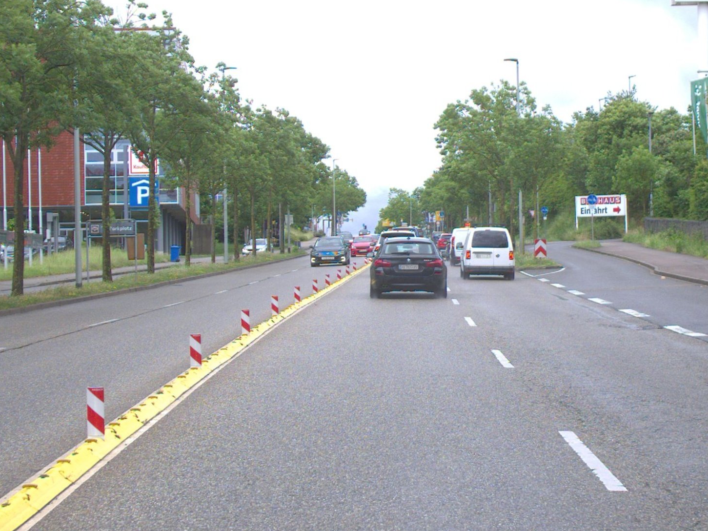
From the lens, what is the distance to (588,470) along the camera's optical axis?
1096 cm

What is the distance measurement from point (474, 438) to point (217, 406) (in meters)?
3.07

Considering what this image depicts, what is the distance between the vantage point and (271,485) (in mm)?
10342

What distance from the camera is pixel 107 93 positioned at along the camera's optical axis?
145ft

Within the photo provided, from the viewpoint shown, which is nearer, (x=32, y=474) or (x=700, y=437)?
(x=32, y=474)

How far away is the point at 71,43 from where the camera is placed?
40878 mm

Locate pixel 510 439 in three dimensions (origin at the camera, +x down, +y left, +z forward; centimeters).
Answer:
(130, -117, 1258)

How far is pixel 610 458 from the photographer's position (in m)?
11.4

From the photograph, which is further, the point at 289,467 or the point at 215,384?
the point at 215,384

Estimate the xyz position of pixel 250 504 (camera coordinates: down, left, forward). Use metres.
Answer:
(1.34, 0.59, 9.49)

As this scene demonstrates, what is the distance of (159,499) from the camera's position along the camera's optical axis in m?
9.65

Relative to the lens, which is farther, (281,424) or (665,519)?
(281,424)

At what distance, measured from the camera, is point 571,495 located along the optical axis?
981cm

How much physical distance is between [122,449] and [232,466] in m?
0.99

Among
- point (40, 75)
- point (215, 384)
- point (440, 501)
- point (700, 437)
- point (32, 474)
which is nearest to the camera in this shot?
point (440, 501)

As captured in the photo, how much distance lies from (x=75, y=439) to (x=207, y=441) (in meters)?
0.98

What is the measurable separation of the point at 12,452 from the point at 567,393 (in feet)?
20.9

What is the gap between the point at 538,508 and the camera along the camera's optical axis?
31.0 ft

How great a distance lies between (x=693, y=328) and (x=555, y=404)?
13.3 m

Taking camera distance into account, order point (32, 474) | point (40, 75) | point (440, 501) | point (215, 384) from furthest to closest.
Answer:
1. point (40, 75)
2. point (215, 384)
3. point (32, 474)
4. point (440, 501)

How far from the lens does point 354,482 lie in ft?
33.5

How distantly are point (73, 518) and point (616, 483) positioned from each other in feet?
11.3

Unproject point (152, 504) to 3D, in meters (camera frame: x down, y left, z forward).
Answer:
(1.34, 1.14, 9.46)
